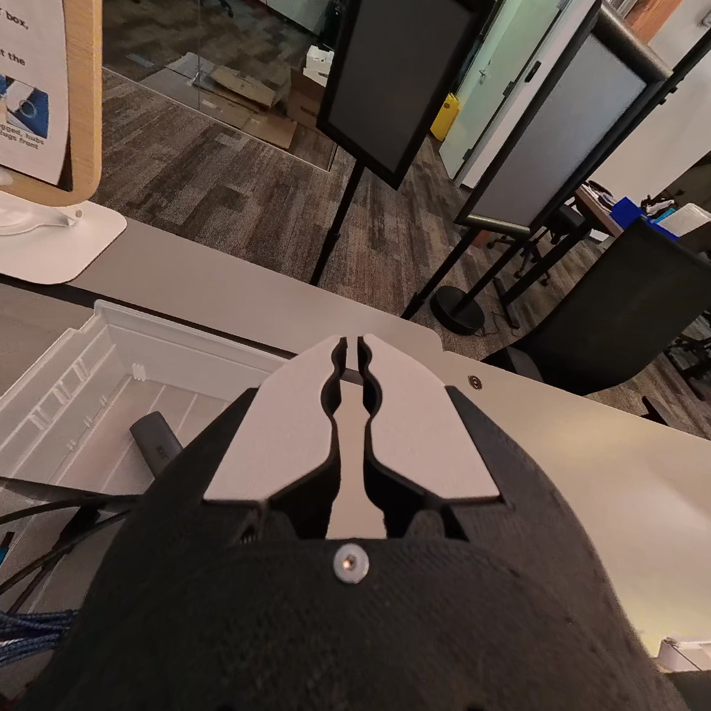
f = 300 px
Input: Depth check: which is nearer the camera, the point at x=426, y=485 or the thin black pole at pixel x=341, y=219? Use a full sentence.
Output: The point at x=426, y=485 and the thin black pole at pixel x=341, y=219 differ in depth, and the closer of them is the point at x=426, y=485.
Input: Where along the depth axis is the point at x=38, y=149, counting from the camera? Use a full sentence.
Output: In camera coordinates, the point at x=38, y=149 has a depth of 24.1 centimeters.
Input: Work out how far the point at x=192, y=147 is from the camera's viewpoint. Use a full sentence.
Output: The picture puts the point at x=192, y=147 at a depth of 188.8 centimeters.
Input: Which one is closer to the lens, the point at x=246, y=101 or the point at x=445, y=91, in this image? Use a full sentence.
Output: Weighing the point at x=246, y=101 against the point at x=445, y=91 for camera distance, the nearer is the point at x=445, y=91.
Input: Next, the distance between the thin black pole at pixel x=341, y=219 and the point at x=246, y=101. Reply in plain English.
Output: Straight-line distance, the thin black pole at pixel x=341, y=219 to the point at x=246, y=101: 266.6 centimeters.
